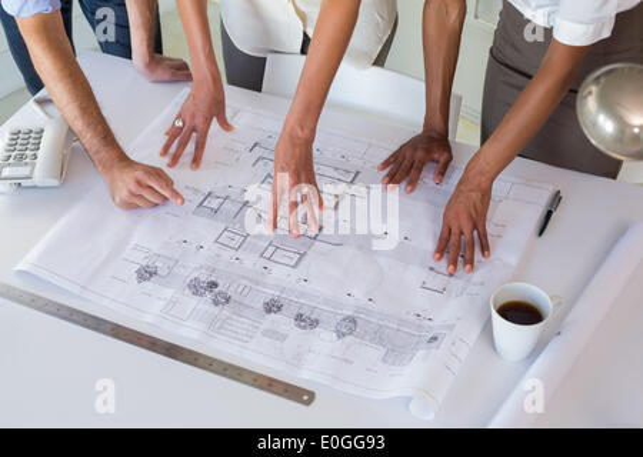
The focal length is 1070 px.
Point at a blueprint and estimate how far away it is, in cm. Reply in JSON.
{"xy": [300, 282], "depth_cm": 163.9}
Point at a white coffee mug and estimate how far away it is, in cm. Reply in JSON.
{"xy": [519, 333], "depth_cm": 148.5}
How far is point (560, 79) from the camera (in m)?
1.653
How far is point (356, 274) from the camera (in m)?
1.646
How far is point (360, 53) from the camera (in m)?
2.047
